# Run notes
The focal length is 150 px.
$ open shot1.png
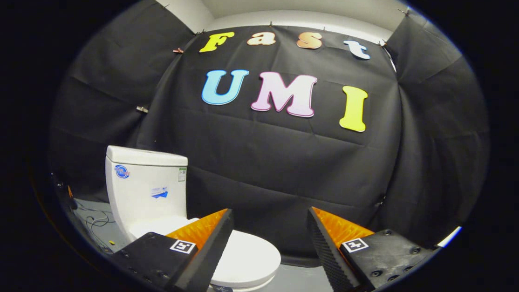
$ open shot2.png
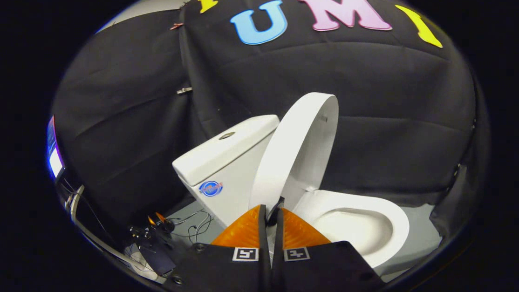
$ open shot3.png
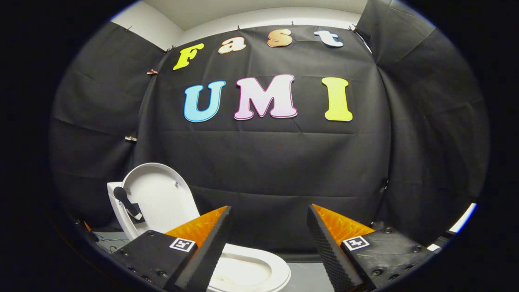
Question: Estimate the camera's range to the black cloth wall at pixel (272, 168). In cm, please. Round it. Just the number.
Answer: 80

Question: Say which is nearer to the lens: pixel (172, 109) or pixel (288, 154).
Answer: pixel (288, 154)

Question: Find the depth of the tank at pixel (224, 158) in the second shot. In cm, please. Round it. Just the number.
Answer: 35

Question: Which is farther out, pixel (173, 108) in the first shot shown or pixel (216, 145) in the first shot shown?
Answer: pixel (173, 108) in the first shot shown

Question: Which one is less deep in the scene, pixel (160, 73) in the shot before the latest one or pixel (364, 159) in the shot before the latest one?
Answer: pixel (364, 159) in the shot before the latest one

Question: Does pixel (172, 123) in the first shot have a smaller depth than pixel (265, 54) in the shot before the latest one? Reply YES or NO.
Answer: NO

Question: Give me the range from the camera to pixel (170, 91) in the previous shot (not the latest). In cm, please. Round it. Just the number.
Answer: 90

